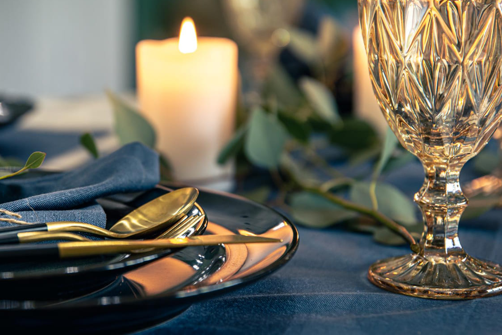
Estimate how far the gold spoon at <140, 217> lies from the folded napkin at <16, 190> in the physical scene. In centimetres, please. 8.1 cm
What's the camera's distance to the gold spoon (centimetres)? 52.8 cm
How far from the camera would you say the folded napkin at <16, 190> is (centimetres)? 57.2 cm
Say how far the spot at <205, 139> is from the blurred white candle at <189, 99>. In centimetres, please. 3.2 cm
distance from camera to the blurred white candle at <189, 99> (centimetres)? 79.9 cm
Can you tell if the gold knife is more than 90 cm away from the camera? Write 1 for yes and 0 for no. 0
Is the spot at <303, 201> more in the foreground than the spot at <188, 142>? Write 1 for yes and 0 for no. 1
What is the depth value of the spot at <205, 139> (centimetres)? 79.9 cm
